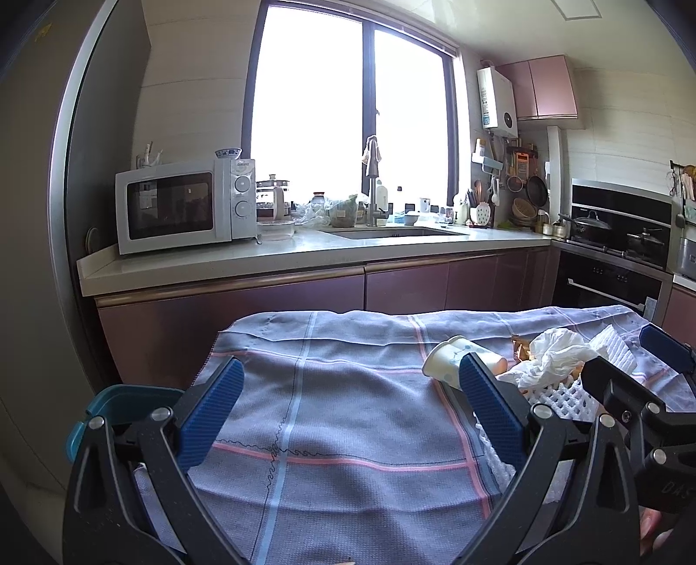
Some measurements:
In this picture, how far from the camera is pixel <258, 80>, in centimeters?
101.5 cm

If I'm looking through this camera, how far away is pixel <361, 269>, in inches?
28.7 in

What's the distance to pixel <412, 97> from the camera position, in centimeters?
144.9 cm

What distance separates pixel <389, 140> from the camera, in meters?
1.461 m

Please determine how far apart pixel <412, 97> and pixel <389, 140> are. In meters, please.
0.412 m

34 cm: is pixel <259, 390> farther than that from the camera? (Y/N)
N

